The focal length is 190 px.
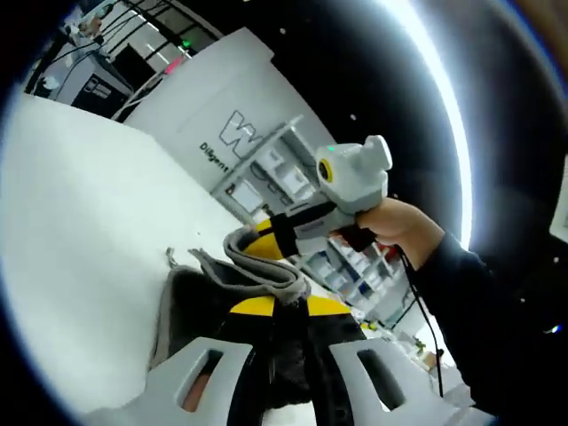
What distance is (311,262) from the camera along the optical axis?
335.0cm

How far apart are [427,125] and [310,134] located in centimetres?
190.1

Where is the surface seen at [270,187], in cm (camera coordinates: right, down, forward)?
(-26.6, -39.4, 296.5)

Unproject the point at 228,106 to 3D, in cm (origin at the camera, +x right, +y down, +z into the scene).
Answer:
(-85.2, -155.1, 233.9)

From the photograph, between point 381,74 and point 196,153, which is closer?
point 381,74

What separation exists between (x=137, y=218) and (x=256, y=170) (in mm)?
2668

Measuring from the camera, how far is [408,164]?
2377 millimetres

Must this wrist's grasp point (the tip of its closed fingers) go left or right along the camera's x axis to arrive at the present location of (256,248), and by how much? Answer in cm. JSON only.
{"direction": "left", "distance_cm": 3.8}

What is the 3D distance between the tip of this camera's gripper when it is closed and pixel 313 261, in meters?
3.356

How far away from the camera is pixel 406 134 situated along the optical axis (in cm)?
200.4

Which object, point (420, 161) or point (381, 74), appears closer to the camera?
point (381, 74)

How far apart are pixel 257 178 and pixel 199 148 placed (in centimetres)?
101.5

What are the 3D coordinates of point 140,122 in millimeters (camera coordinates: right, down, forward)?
(-2011, -1243, 1774)

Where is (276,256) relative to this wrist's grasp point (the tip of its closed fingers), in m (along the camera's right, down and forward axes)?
(-0.011, 0.005, 0.112)

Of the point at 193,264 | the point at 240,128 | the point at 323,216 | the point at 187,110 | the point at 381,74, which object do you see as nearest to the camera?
the point at 323,216

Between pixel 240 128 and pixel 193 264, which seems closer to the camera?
pixel 193 264

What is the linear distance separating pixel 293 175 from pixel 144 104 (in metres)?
2.361

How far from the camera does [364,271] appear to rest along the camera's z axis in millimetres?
3524

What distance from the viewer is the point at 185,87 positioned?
1910 millimetres

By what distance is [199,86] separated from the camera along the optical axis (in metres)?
1.998

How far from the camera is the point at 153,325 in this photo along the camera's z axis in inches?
4.77

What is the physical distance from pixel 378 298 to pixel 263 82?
210.92 inches

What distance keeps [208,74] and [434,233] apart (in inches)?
117.39

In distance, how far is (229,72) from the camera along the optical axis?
2.096m

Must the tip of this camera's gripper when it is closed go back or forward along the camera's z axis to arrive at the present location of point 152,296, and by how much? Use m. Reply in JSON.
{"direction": "forward", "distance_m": 0.027}

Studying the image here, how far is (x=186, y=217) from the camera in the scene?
435mm

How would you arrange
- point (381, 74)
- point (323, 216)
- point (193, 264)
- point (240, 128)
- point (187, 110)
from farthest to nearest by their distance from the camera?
point (240, 128)
point (187, 110)
point (381, 74)
point (193, 264)
point (323, 216)
